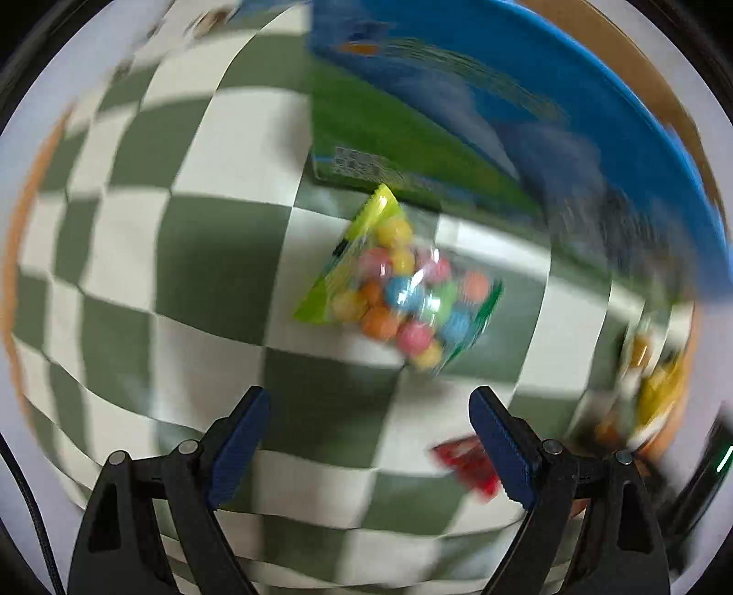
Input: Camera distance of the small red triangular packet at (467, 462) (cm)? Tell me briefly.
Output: Roughly 15.5 cm from the viewpoint.
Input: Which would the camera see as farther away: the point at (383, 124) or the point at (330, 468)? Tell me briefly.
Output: The more distant is the point at (330, 468).
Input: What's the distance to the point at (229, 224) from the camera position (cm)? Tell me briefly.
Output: Maybe 13.1 cm.
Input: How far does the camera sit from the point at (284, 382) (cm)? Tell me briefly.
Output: That's 14.6 cm.
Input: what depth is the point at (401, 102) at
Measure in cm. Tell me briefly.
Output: About 6.4 cm.
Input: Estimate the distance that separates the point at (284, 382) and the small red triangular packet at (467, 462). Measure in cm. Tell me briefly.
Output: About 12.5 cm apart.
